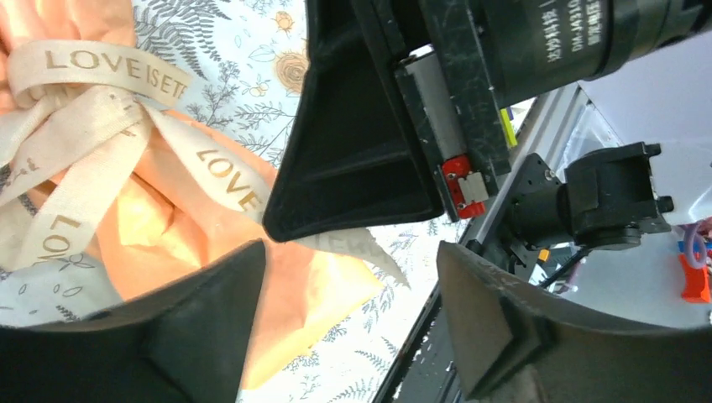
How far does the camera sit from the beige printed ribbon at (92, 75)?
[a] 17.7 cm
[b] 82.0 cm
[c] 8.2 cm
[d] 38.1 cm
[a] 17.7 cm
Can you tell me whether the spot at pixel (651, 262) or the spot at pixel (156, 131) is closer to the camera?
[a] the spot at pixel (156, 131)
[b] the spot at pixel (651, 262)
[a] the spot at pixel (156, 131)
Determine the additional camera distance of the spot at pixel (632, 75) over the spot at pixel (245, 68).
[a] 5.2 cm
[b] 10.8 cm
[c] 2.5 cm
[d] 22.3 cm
[d] 22.3 cm
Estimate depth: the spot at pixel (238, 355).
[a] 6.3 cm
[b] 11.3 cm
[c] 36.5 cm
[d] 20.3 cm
[b] 11.3 cm
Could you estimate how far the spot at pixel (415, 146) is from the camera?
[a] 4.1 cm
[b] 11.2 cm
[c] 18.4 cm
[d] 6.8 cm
[b] 11.2 cm
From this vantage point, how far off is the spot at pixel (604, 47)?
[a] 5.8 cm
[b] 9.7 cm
[b] 9.7 cm
